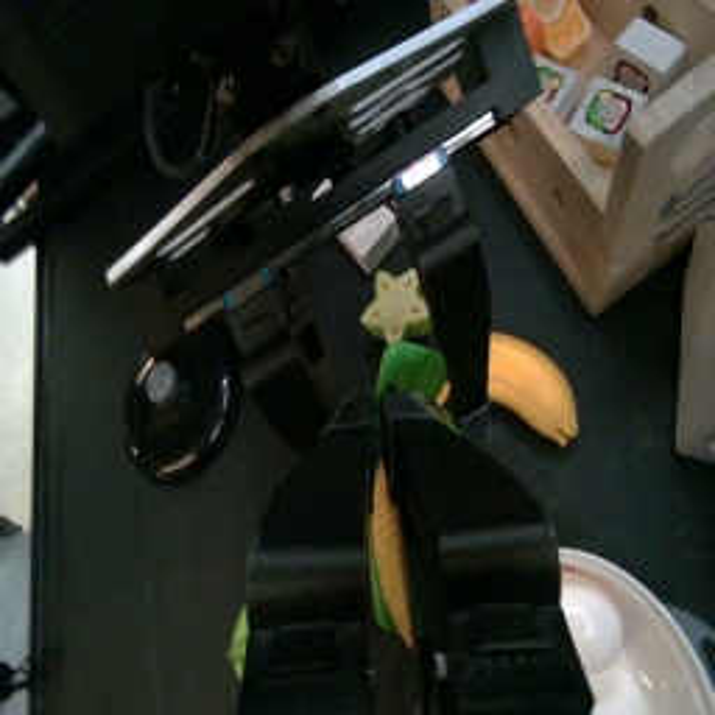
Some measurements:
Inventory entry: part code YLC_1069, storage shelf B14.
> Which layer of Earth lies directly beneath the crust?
The mantle lies directly beneath the crust.
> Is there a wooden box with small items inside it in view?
Yes, a wooden box holding small items is at the upper right.
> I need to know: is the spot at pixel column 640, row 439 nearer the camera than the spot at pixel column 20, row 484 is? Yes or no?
Yes.
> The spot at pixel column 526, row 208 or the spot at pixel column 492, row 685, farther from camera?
Looking at the spot at pixel column 526, row 208 and the spot at pixel column 492, row 685, the one further back is the spot at pixel column 526, row 208.
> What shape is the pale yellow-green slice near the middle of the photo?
Star
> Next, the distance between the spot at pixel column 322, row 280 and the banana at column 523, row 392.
The direct distance between the spot at pixel column 322, row 280 and the banana at column 523, row 392 works out to 0.193 m.
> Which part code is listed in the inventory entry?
The part code listed is YLC_1069.
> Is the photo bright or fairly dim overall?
The photo is fairly dim overall, with many dark areas.
